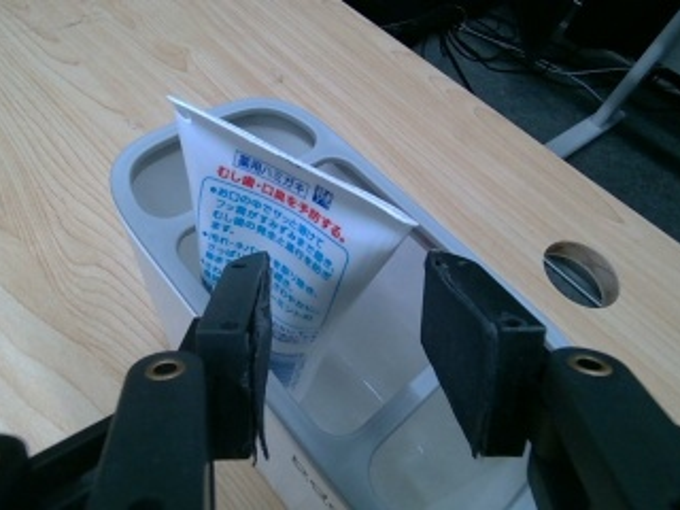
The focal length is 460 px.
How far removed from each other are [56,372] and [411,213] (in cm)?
17.9

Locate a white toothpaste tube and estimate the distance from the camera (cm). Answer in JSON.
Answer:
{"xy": [285, 228], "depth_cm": 10.8}

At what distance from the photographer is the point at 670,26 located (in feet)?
4.20

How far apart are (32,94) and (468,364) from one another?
34.5cm

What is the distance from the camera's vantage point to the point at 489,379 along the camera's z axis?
73 mm

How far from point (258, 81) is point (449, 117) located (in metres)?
0.15

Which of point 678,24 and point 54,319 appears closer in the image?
point 54,319

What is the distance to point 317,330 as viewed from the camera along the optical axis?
0.362 ft

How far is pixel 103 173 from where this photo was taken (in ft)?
0.90

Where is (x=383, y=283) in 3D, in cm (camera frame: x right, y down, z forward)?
(1.6, 1.1, 17.3)

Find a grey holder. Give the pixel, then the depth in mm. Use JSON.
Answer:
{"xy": [147, 168], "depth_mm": 146}

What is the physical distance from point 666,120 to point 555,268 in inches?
68.95

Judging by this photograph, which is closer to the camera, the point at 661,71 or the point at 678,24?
the point at 678,24

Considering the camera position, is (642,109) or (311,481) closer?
(311,481)

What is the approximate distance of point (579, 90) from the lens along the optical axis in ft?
5.52

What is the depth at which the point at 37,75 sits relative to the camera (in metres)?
0.31

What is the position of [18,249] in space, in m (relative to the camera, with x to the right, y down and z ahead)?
(-0.174, -0.003, 0.237)

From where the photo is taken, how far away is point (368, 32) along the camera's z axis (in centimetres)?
42.1

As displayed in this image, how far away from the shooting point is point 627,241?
1.097 feet
